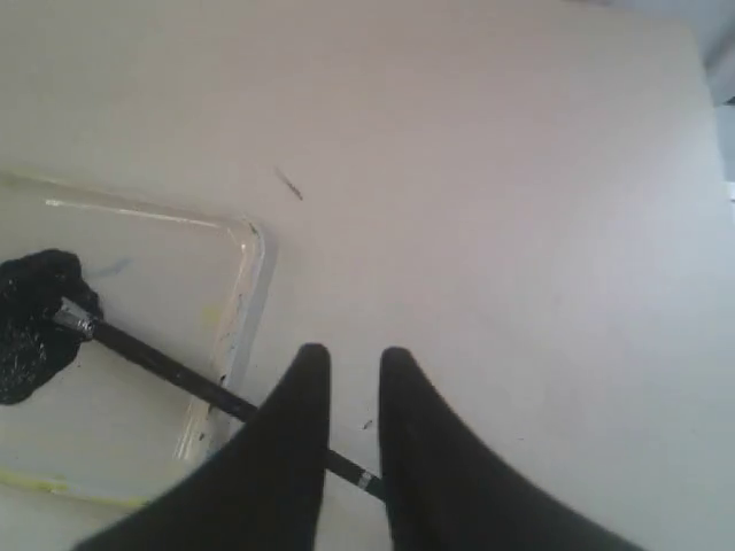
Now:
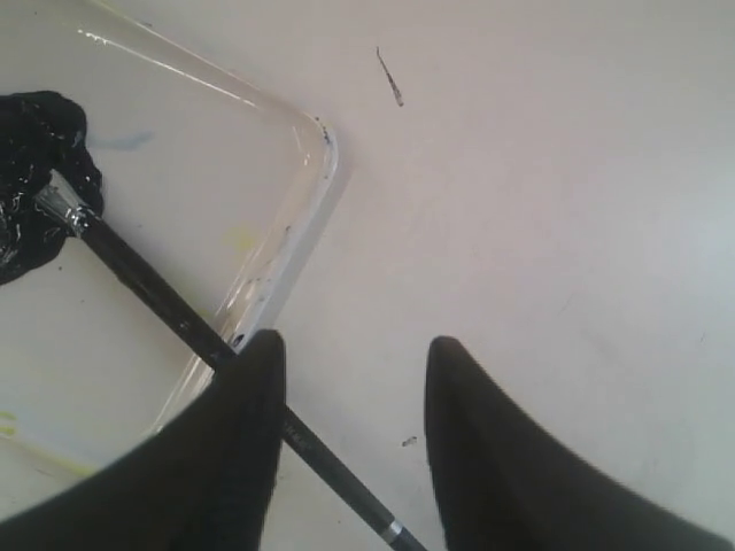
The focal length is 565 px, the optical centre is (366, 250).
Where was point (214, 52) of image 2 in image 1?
[161, 195]
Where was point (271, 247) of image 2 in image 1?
[231, 311]
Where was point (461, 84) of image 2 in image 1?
[338, 174]
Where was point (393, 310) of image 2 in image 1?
[329, 331]
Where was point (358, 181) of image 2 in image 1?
[283, 253]
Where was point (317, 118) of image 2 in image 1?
[244, 219]
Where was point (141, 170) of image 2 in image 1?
[126, 284]
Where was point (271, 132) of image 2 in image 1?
[214, 236]
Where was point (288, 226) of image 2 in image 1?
[240, 294]
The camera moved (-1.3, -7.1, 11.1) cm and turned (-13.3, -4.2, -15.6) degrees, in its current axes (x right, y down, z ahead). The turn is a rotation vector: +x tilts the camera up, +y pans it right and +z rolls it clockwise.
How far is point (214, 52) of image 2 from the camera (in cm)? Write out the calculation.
In image 1: (161, 195)
Lens distortion: small
With the camera's turn undone = (161, 195) rotated by (13.3, 4.2, 15.6) degrees = (237, 10)
Shift in y = 10 − 52 = -42 px
Pixels from centre = 10 − 250 = -240 px
Depth = (focal length × move down − pixels from centre × move ahead) ÷ shift = (565 × (-7.1) − (-240) × 11.1) ÷ (-42) = (-4011.5 − (-2664)) ÷ (-42) = -1347.5 ÷ (-42) = 32.1 cm
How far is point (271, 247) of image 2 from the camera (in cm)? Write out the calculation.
In image 1: (231, 311)
Lens distortion: small
With the camera's turn undone = (231, 311) rotated by (13.3, 4.2, 15.6) degrees = (279, 148)
Shift in y = 148 − 247 = -99 px
Pixels from centre = 148 − 250 = -102 px
Depth = (focal length × move down − pixels from centre × move ahead) ÷ shift = (565 × (-7.1) − (-102) × 11.1) ÷ (-99) = (-4011.5 − (-1132.2)) ÷ (-99) = -2879.3 ÷ (-99) = 29.1 cm
